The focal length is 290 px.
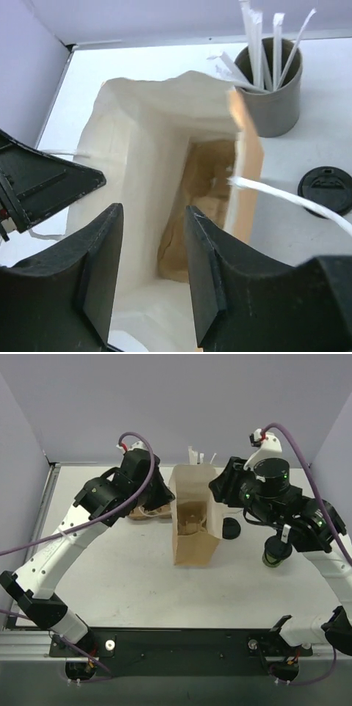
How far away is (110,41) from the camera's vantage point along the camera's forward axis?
0.833m

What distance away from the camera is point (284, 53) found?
472 millimetres

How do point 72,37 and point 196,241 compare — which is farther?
point 72,37

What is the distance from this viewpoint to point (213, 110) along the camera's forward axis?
0.938ft

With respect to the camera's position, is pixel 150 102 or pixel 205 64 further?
pixel 205 64

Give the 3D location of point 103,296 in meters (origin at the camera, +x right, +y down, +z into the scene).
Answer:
(-0.025, 0.041, 0.097)

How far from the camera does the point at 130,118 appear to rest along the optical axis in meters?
0.291

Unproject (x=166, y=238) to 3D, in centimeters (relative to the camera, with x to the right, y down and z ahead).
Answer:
(-1.4, 9.3, 43.6)

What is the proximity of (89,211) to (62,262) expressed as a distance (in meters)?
0.196

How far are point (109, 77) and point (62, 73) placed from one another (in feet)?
0.624

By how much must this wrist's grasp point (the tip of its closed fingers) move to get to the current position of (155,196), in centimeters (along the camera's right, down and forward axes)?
(-1.4, 0.8, 22.0)

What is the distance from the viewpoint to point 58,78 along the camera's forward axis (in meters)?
0.906

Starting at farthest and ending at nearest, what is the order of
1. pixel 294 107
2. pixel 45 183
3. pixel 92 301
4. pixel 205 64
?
pixel 205 64
pixel 294 107
pixel 45 183
pixel 92 301

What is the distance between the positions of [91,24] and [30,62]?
20.9cm

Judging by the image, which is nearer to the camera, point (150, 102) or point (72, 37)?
point (150, 102)

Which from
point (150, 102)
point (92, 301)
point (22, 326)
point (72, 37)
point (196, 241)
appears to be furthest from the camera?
point (72, 37)

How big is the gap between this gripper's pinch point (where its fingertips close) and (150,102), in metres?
0.167

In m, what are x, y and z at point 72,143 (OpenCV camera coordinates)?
(-0.277, -0.085, 0.753)

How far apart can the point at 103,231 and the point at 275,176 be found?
19.59 inches

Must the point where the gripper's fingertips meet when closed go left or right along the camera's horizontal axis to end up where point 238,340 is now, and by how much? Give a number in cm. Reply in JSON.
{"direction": "right", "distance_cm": 2.6}

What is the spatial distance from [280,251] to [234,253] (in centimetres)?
46.8

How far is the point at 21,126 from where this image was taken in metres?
0.810

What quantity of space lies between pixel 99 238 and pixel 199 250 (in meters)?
0.034

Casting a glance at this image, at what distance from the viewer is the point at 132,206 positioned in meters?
0.319

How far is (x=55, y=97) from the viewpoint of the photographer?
0.838m

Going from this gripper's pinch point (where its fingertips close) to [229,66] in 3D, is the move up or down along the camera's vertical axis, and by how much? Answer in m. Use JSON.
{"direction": "up", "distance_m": 0.189}

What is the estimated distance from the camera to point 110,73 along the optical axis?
2.577 ft
